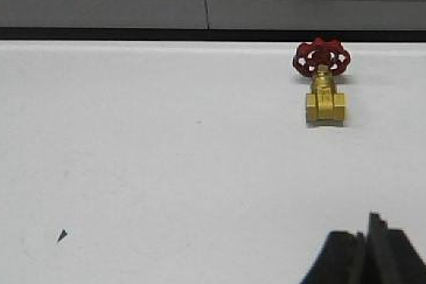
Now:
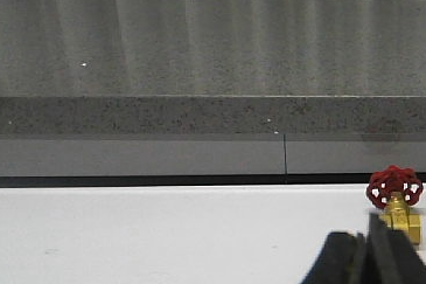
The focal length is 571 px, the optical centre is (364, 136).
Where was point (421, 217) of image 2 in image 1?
[347, 92]
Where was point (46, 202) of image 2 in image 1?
out of view
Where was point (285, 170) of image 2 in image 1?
[207, 26]
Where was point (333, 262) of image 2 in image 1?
on the gripper
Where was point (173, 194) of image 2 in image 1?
[86, 52]
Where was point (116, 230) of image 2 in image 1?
[29, 100]
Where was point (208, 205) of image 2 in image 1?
[126, 67]
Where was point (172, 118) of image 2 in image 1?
out of view
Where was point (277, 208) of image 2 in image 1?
[200, 73]
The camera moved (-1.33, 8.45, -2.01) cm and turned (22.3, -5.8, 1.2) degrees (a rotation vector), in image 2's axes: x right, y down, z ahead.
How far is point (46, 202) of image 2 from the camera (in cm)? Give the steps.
In image 1: out of view, so can't triangulate
Depth by eye ≈ 55.7 cm
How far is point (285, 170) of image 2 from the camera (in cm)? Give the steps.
In image 1: (207, 26)
Lens distortion: small
Without the rotation = (207, 26) rotated by (-22.3, 5.8, -1.2) degrees = (268, 254)
Parallax in y = 254 - 170 = 84 px
Pixels from centre = 254 - 136 = 118 px
Depth = (focal length × move down - pixels from centre × move ahead) / parallax = (571 × 8.45 - 118 × (-2.01)) / 84 = (4824.95 - (-237.18)) / 84 = 5062.13 / 84 = 60.3 cm
